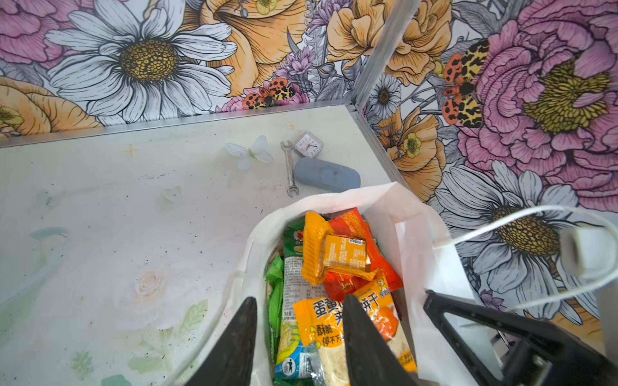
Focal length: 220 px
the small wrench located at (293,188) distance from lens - 501 mm
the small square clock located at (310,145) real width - 60 mm
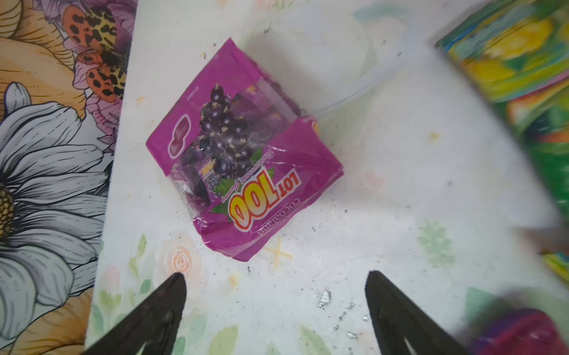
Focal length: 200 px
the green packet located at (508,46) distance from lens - 139 mm
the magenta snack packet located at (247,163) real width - 148 mm
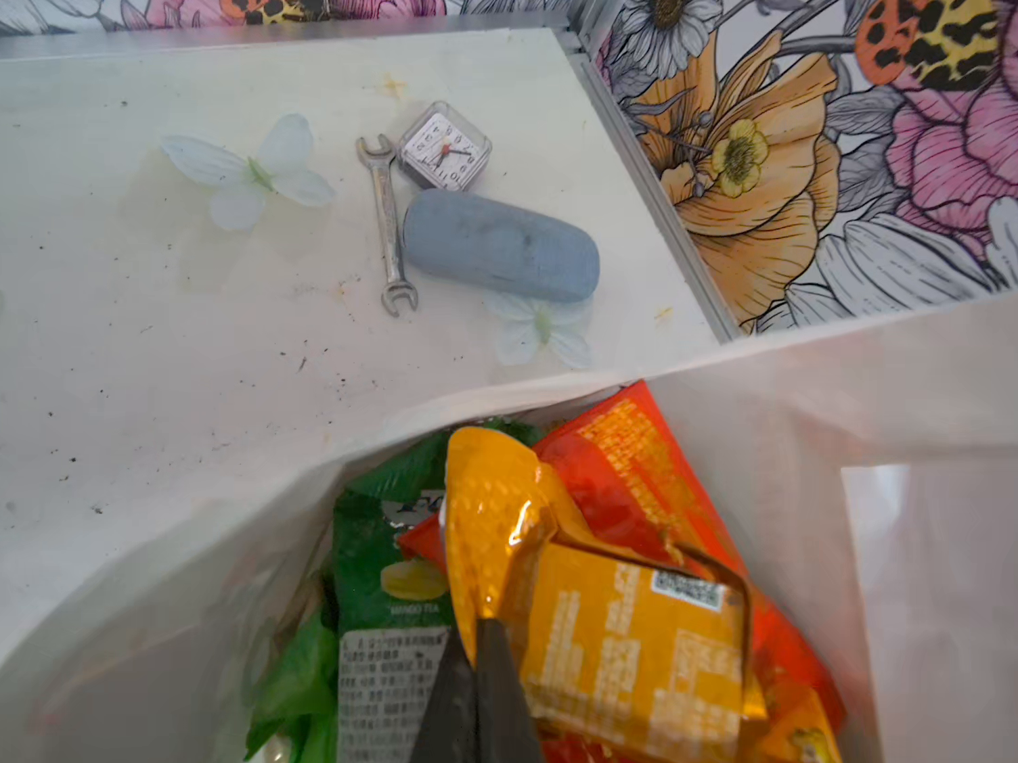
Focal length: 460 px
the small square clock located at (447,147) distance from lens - 367 mm
